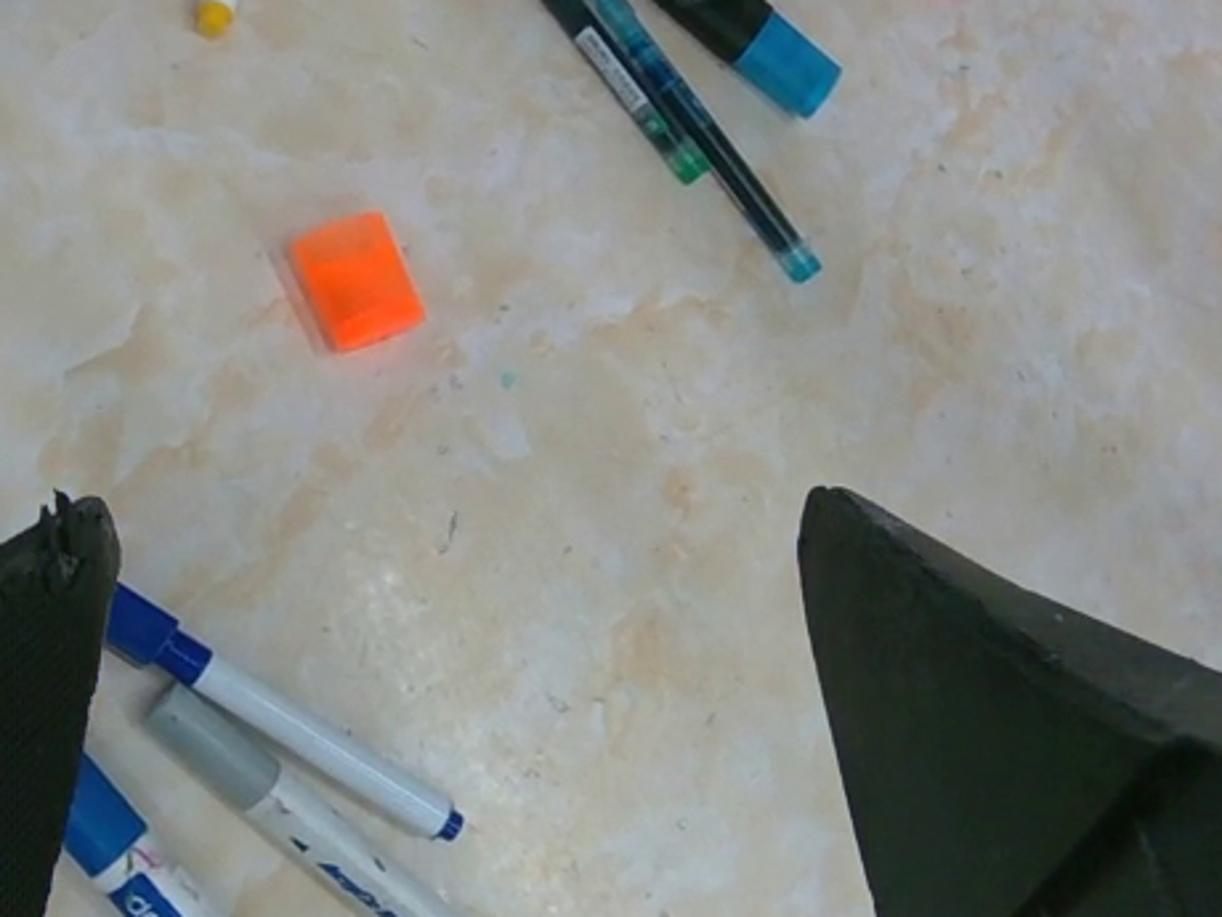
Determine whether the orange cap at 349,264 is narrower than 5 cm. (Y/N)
Y
